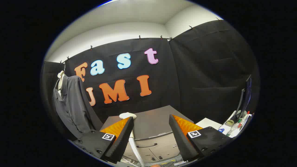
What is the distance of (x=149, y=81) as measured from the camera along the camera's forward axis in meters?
1.107

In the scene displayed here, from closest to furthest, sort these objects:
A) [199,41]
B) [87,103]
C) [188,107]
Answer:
[87,103]
[199,41]
[188,107]

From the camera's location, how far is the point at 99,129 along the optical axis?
1.138 ft

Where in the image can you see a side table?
(210, 123)

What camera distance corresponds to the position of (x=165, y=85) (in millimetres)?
1181

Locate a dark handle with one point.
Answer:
(146, 146)

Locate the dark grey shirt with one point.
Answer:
(71, 104)

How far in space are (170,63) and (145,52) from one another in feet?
1.511

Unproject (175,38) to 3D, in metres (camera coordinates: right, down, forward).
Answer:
(0.452, -0.997, 1.049)

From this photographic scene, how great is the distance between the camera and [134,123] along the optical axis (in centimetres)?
40.7

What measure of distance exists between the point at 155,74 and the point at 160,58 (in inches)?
12.55

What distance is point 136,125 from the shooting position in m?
0.381

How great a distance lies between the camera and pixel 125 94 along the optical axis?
3.294ft

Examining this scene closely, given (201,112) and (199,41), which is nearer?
(199,41)

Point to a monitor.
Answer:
(246, 97)

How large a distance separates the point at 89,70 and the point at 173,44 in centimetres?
148.4

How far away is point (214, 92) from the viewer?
0.685 meters

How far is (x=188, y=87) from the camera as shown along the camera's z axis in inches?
42.41

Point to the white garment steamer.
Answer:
[128,115]

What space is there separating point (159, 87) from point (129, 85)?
17.96 inches

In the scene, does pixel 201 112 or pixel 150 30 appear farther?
pixel 150 30

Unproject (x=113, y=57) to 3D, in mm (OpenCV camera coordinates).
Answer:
(-537, -482, 926)

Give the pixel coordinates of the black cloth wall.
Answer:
[204, 76]
